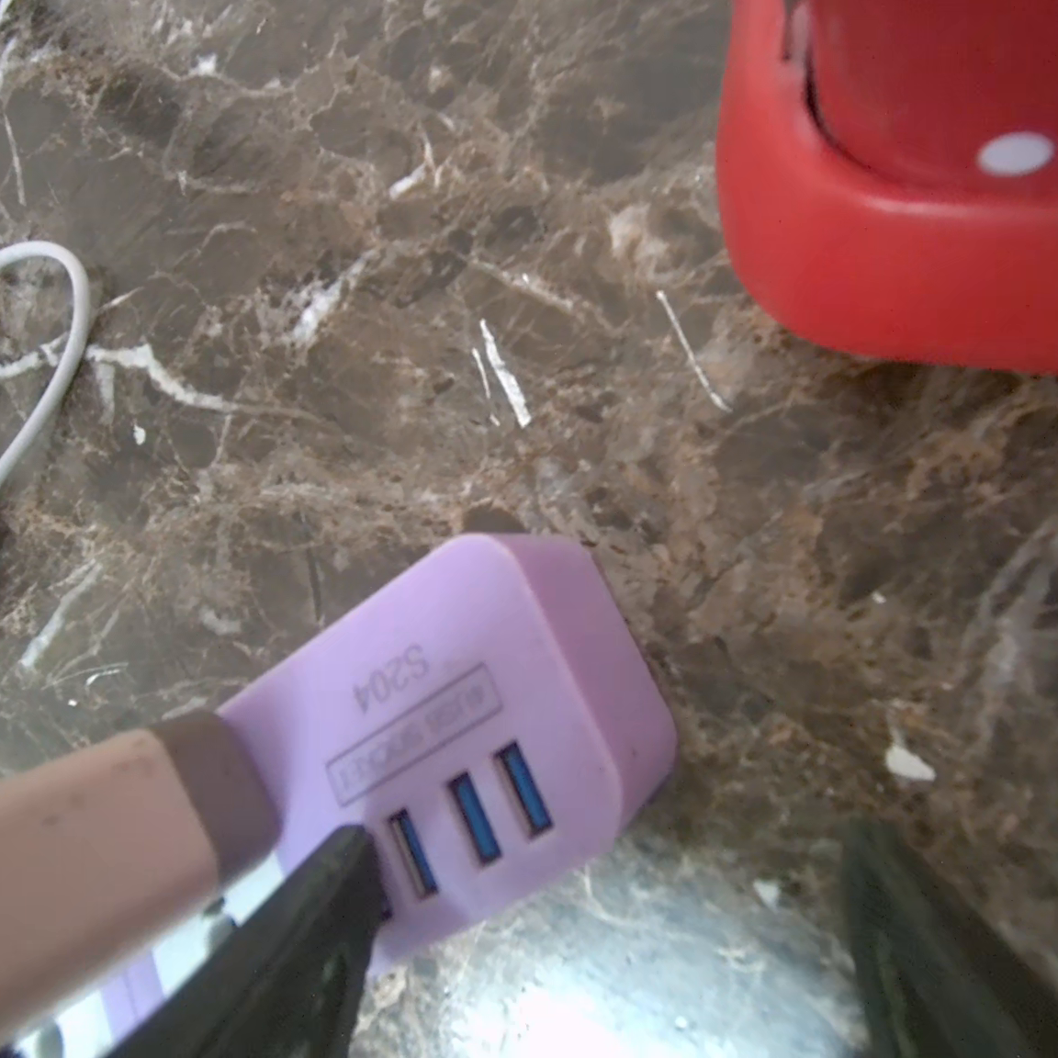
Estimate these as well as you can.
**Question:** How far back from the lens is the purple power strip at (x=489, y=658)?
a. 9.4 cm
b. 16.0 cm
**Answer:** a.

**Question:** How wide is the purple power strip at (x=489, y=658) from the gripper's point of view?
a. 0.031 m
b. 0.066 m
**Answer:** b.

